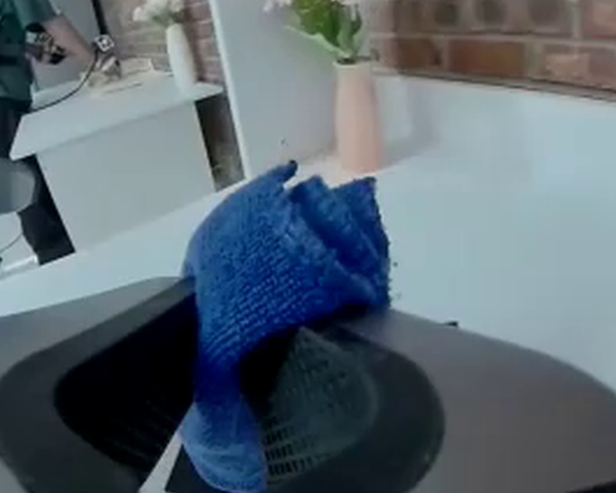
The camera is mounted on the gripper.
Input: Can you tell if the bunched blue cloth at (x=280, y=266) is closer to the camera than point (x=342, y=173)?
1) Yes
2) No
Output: 1)
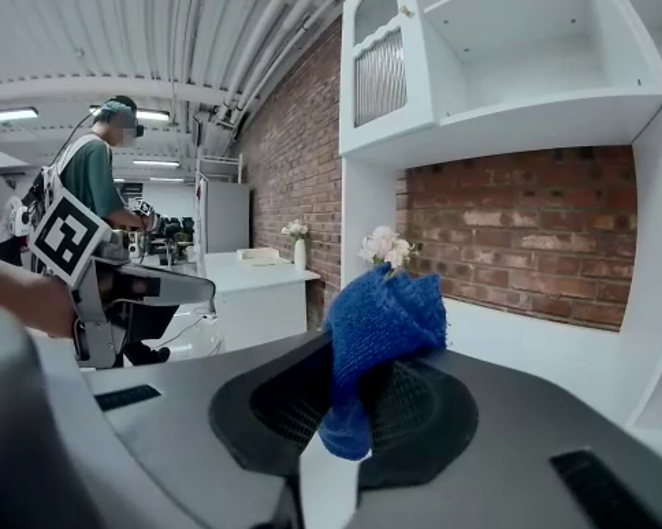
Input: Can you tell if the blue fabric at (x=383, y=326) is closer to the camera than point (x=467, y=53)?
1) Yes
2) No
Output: 1)
